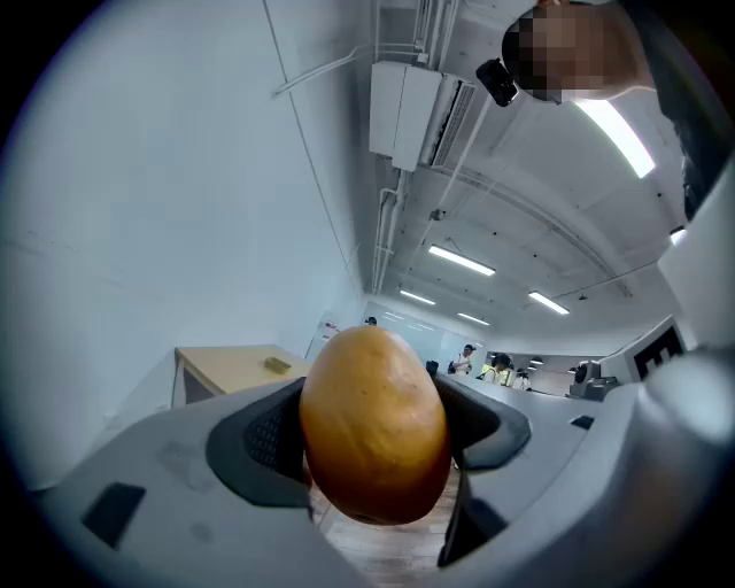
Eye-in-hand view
Of the spot at pixel (419, 216) and the spot at pixel (230, 283), the camera is farther from the spot at pixel (419, 216).
The photo places the spot at pixel (386, 237) at a depth of 2.77 metres.
The camera is separated from the spot at pixel (271, 186) by 0.78 metres.
Out of the spot at pixel (304, 287) and the spot at pixel (400, 273), the one further from the camera is the spot at pixel (400, 273).
